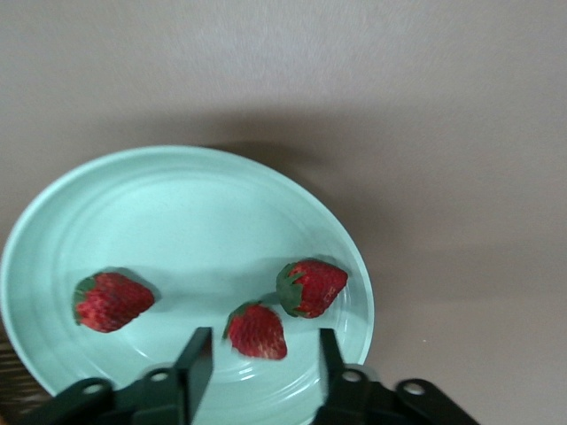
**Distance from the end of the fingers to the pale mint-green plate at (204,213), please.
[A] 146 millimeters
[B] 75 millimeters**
[B] 75 millimeters

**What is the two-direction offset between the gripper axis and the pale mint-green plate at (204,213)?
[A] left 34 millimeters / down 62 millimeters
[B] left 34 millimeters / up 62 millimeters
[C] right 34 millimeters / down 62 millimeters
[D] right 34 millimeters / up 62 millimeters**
[B] left 34 millimeters / up 62 millimeters

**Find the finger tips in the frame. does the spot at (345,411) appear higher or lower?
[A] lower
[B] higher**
[A] lower

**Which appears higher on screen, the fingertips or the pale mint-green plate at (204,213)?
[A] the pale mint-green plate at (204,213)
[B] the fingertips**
[A] the pale mint-green plate at (204,213)

